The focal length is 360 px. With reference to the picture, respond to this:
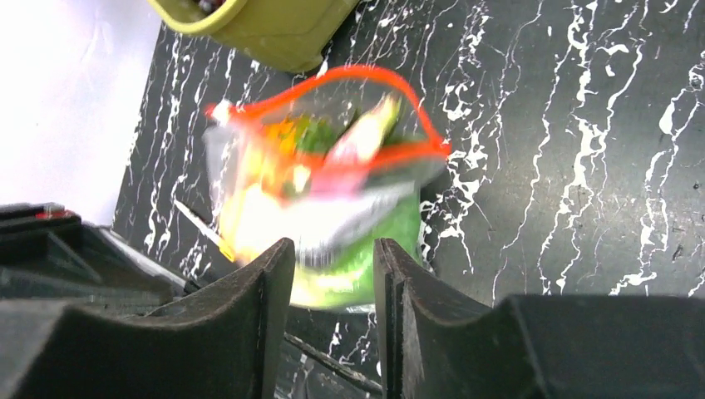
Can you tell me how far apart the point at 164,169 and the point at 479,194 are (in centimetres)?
51.6

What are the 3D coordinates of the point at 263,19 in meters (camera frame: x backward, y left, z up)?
(-0.361, 0.091, 0.185)

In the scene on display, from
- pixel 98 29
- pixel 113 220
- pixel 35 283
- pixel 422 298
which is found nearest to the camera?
pixel 422 298

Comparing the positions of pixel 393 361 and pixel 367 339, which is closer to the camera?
pixel 393 361

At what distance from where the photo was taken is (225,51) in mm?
566

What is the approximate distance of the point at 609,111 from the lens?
1.068 ft

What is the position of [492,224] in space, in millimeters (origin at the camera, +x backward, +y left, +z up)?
(-365, -142, -21)

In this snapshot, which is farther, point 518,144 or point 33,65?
point 33,65

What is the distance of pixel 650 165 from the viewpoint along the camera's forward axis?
1.014ft

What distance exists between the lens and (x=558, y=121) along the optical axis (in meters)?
0.34

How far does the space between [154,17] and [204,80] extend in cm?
20.7

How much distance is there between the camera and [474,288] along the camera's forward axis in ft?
1.21

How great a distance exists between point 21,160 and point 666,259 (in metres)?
0.84

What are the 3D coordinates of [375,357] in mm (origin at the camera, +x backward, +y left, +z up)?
(-411, -26, -176)

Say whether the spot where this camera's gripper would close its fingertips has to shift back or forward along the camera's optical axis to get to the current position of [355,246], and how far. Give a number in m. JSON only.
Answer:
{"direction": "forward", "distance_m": 0.152}

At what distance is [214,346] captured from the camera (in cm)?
7.0

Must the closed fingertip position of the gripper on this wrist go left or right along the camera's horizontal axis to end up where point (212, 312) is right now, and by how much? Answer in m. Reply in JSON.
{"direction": "left", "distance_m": 0.021}

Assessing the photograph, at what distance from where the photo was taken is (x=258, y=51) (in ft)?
1.33

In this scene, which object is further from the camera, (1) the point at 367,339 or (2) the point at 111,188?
(2) the point at 111,188

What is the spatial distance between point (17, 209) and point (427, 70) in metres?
0.38

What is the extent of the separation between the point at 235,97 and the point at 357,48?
0.21 meters

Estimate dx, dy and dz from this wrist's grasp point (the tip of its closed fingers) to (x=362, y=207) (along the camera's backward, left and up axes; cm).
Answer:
(-11.9, -1.5, 1.4)

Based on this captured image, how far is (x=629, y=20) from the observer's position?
324mm

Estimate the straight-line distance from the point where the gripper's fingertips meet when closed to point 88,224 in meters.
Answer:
0.19

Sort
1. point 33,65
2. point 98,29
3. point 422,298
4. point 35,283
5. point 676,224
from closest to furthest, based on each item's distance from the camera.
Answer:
1. point 422,298
2. point 35,283
3. point 676,224
4. point 33,65
5. point 98,29

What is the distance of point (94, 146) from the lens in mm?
641

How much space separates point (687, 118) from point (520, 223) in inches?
6.17
